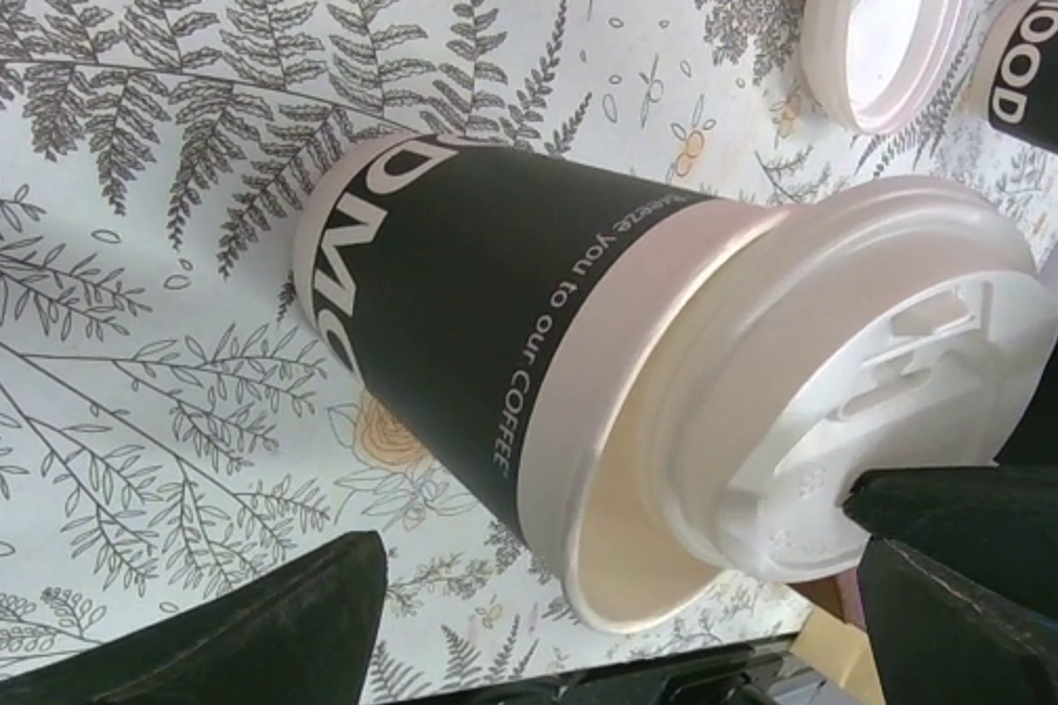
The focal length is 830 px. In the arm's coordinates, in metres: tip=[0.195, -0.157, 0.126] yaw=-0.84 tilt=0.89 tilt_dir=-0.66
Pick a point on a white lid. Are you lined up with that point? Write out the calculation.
White lid: pixel (886, 7)
Spot straight below the gripper: (618, 553)
Gap right in the picture ≈ 0.260 m
Gap up in the picture ≈ 0.031 m
Picture right, in the arm's axes = (cos(yaw), sin(yaw)) = (cos(-0.84), sin(-0.84)) = (0.667, -0.745)
Picture up, in the arm's axes = (-sin(yaw), cos(yaw)) = (0.745, 0.667)
Move = gap right × picture right + gap up × picture up = 0.260 × (0.667, -0.745) + 0.031 × (0.745, 0.667) = (0.197, -0.173) m
New position = tip + move = (0.195, -0.157) + (0.197, -0.173) = (0.392, -0.330) m
Length of the move = √(0.197² + (-0.173)²) = 0.262 m
Lined up (within 0.02 m)? 0.262 ≥ 0.02, so no
